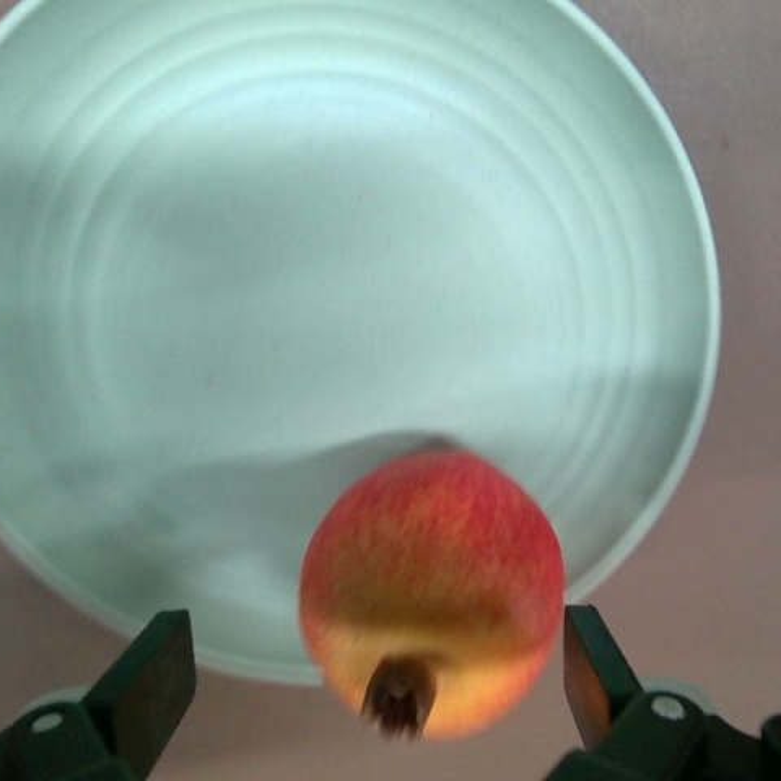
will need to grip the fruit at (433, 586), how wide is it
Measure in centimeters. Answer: 7.0
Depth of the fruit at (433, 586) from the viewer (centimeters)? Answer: 15.4
